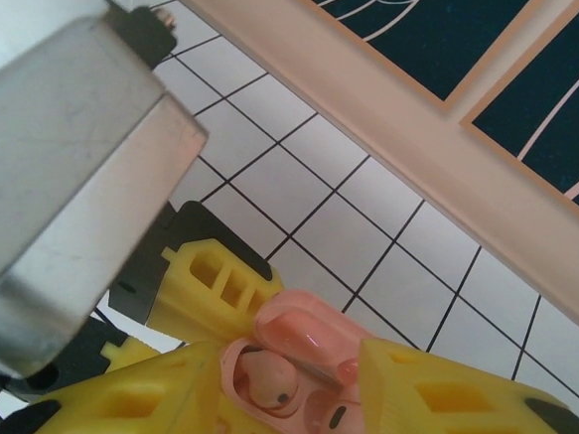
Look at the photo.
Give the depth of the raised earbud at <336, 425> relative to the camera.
Approximately 120 millimetres.
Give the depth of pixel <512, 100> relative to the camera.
Approximately 452 millimetres.
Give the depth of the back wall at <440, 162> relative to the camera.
Approximately 550 millimetres.
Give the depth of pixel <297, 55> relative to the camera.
Approximately 592 millimetres.
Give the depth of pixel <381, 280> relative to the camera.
Approximately 467 millimetres.
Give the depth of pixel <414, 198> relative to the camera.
Approximately 555 millimetres.
